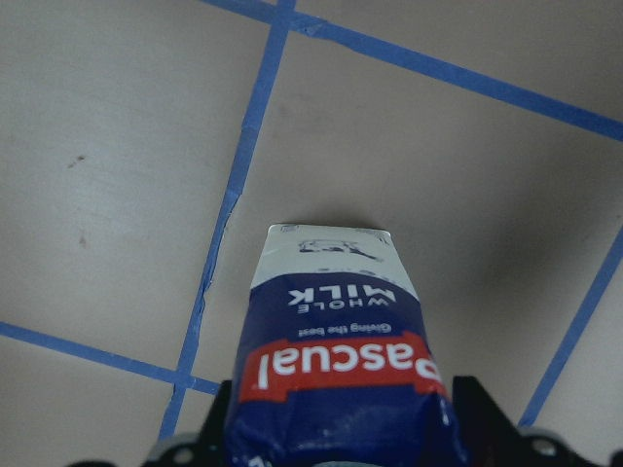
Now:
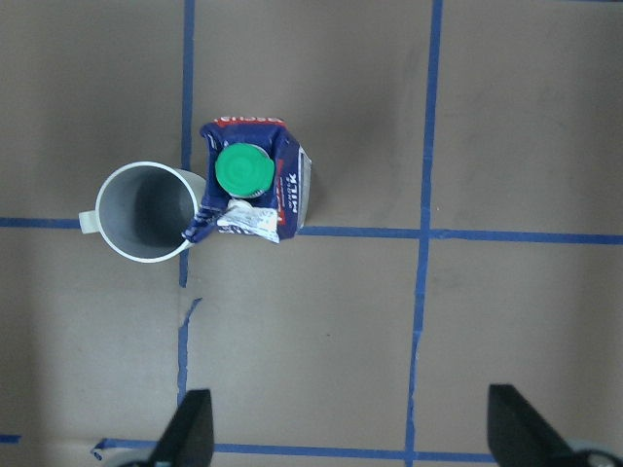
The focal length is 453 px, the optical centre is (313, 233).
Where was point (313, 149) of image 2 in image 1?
out of view
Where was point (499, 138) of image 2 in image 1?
out of view
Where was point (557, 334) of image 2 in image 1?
[456, 255]
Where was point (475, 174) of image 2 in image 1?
out of view
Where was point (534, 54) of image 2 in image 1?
out of view
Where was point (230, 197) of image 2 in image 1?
out of view
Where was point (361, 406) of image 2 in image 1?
[120, 287]
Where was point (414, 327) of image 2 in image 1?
[228, 183]
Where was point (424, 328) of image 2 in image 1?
[246, 189]
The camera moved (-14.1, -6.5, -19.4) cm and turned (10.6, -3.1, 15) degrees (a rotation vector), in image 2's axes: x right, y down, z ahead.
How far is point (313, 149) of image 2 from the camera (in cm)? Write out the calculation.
In image 1: out of view, so can't triangulate
Depth by eye: about 45.5 cm
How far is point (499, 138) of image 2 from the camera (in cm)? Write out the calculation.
In image 1: out of view, so can't triangulate
Depth by eye: about 45.2 cm
